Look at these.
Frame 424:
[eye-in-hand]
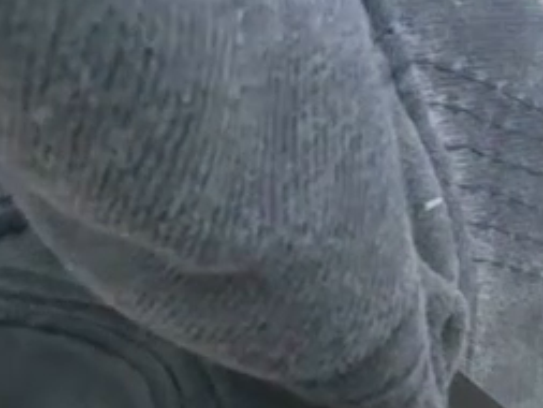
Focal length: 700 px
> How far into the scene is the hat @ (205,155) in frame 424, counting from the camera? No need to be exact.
7 cm
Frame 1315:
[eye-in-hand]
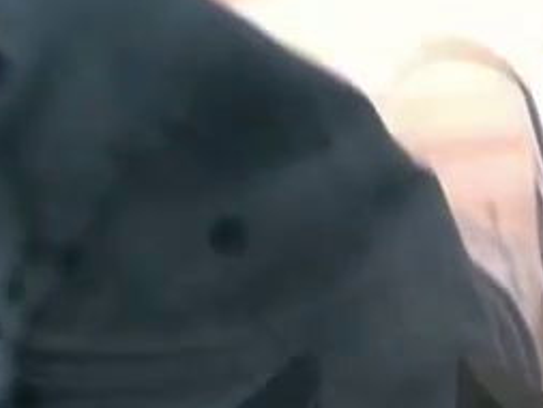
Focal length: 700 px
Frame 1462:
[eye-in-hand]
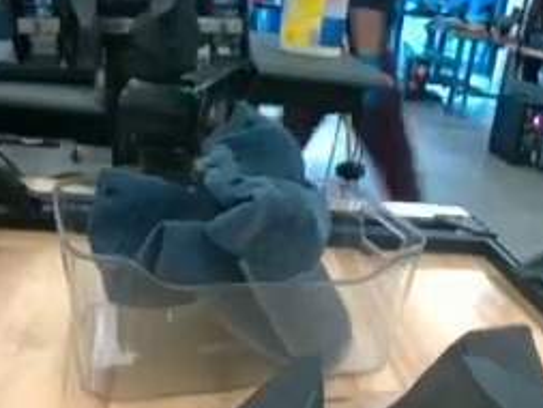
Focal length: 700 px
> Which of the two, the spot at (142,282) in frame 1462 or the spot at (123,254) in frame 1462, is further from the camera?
The spot at (123,254) in frame 1462
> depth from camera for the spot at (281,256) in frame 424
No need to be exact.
7 cm
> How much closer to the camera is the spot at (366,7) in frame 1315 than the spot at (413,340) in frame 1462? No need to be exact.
21 cm
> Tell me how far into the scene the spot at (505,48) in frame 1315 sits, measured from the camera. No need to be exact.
33 cm
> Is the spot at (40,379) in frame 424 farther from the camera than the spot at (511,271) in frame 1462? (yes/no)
No
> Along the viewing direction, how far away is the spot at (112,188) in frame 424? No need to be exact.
7 cm
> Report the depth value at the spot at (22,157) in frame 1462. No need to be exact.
108 cm
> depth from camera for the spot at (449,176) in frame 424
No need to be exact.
11 cm
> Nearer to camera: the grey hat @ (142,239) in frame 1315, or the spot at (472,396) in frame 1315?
The spot at (472,396) in frame 1315
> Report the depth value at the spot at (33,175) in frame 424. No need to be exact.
7 cm
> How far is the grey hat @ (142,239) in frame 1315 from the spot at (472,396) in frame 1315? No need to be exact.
13 cm
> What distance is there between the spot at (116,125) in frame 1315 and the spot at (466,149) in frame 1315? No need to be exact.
18 cm
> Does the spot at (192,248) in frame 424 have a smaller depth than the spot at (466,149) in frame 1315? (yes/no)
Yes
